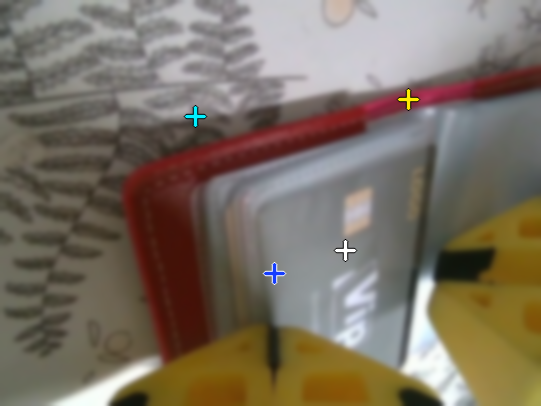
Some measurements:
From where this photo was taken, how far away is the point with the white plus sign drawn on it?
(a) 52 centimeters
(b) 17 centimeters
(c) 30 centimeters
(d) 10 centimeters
d
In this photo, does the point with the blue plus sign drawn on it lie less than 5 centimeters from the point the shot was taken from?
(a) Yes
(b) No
b
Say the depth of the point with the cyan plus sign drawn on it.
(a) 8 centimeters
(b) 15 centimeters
a
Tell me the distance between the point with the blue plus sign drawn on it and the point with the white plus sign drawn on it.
2 centimeters
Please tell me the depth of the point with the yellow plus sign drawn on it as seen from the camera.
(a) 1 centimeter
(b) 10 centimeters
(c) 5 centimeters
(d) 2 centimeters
b
